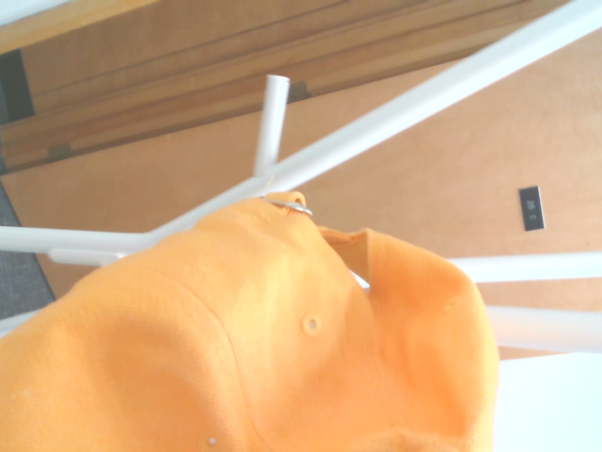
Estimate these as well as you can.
- How far from the spot at pixel (552,408) is the spot at pixel (517,406) (centimetres)? Number only.
= 9
- From this vantage point, how far off is the spot at pixel (565,181) (centimetres)? Number only.
= 147
- How far is the spot at pixel (517,406) from where the picture was taken (centimetres)? Number only.
= 152
- please estimate depth for the spot at pixel (495,103)
(in centimetres) Number only.
= 147
- I'd like the distance from the camera to the spot at pixel (552,408). (in centimetres) Number only.
= 150
- Range to the spot at pixel (239,179) (centimetres)? Number only.
= 155
